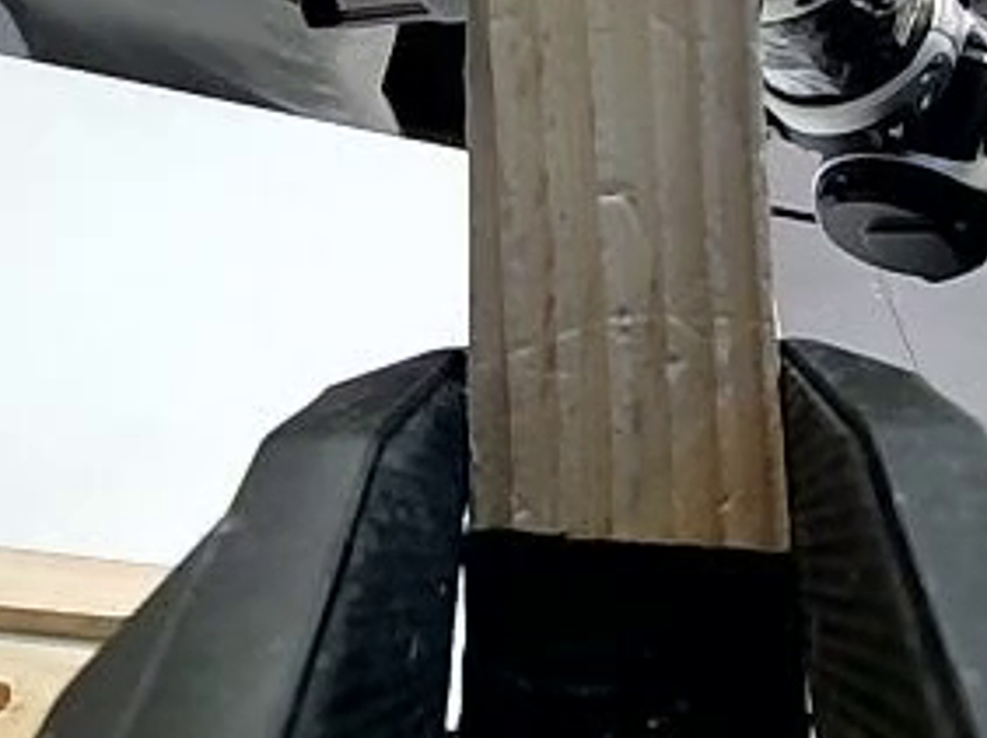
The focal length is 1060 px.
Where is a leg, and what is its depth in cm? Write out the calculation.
Position in the image: (610, 96)
Edge pixels: (470, 145), (761, 145)
Apparent size = 761 - 470 = 291 px
True size ~ 2.7 cm
Distance from the camera = focal length * true size / apparent size = 1060 * 2.7 / 291 = 9.8 cm
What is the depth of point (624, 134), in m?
0.10
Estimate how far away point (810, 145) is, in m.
0.41
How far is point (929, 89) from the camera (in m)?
0.38
